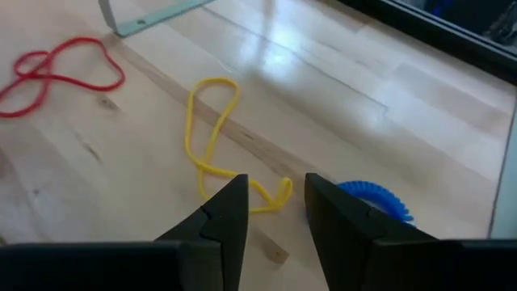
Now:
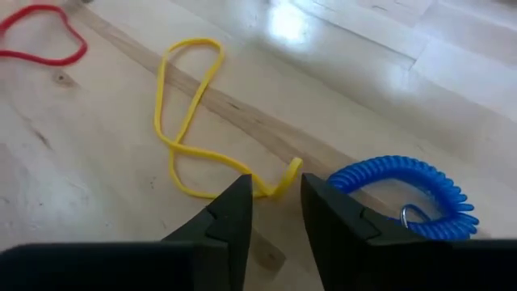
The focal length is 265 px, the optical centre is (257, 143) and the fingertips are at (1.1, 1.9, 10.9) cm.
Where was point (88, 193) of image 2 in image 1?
[132, 200]
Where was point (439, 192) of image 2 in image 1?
[395, 212]
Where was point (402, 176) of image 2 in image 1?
[367, 197]
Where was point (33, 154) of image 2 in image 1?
[85, 164]
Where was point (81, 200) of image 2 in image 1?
[127, 205]
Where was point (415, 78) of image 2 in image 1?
[388, 123]
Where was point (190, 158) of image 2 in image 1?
[214, 176]
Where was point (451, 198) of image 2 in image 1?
[403, 217]
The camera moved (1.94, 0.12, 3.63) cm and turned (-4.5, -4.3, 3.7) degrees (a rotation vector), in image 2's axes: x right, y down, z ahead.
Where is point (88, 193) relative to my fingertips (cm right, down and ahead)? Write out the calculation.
Same point in image 1: (132, 200)
Lens distortion: small
Without the rotation = (132, 200) rotated by (4.5, 4.3, -3.7) degrees = (160, 184)
Parallax in x = 160 - 88 = 72 px
Pixels from centre = 160 - 257 = -97 px
Depth = (focal length × move right - pixels from centre × move ahead) / parallax = (265 × 1.94 - (-97) × 3.63) / 72 = (514.1 - (-352.11)) / 72 = 866.21 / 72 = 12.0 cm
Right of the camera ≈ -7.8 cm
Down from the camera ≈ 2.3 cm
Offset = (right, down, depth) - fingertips = (-7.8, 2.3, 12.0) - (1.1, 1.9, 10.9) = (-8.9, 0.4, 1.1) cm
If I closed now, would that point be between the fingertips? no
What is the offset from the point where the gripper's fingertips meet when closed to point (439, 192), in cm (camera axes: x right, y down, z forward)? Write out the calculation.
Same point in image 1: (395, 212)
Lens distortion: small, but the point shifts too little to triangulate reliably
Depth ≈ 11.2 cm
Right of the camera = (x - centre x) × depth / focal length = (439 - 257) × 11.2 / 265 = 7.7 cm
Down from the camera = (y - centre y) × depth / focal length = (192 - 143) × 11.2 / 265 = 2.1 cm
Offset = (right, down, depth) - fingertips = (7.7, 2.1, 11.2) - (1.1, 1.9, 10.9) = (6.6, 0.2, 0.3) cm
If I closed now, would that point be between the fingertips? no
